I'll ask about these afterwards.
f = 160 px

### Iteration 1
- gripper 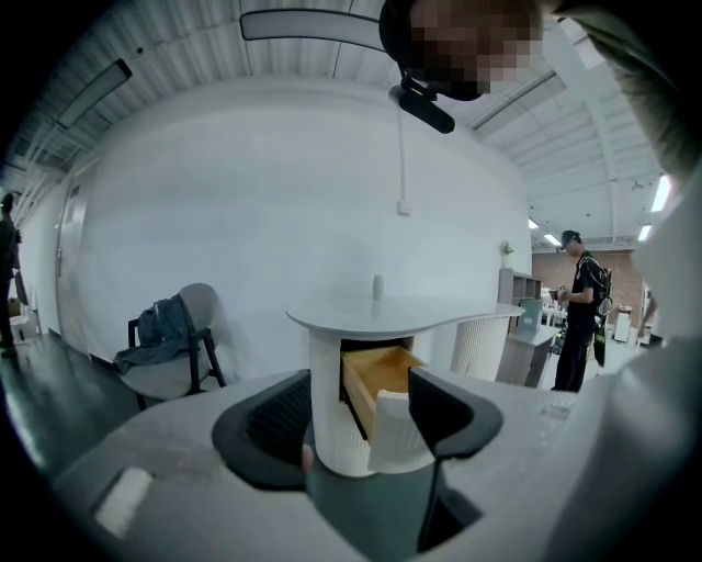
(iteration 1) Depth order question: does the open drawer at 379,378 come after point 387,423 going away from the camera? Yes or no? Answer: Yes.

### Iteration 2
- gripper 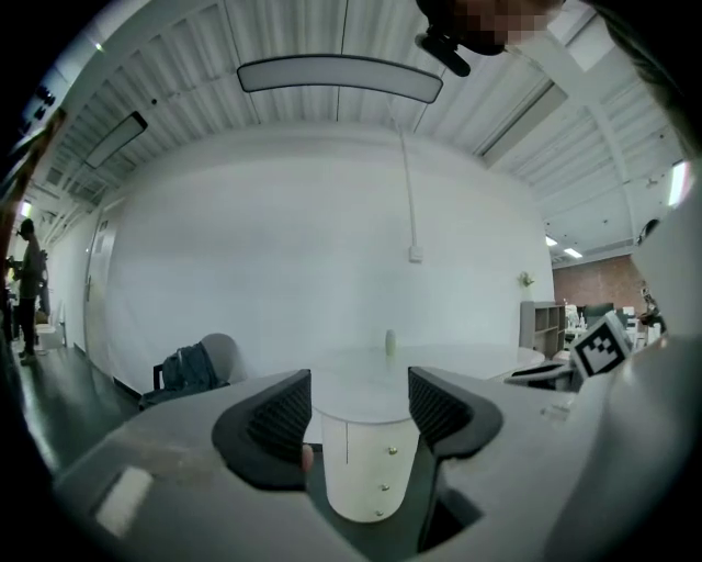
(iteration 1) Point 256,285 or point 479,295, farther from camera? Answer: Point 479,295.
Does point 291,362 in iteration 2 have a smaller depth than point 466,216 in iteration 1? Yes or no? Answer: Yes.
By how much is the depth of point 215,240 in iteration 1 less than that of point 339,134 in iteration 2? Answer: 12.5 in.
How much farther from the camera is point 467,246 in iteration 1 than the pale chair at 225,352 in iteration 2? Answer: 15.4 in.
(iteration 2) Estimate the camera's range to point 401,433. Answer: About 16.9 in.
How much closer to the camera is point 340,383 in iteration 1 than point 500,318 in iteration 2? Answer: 24.4 in.
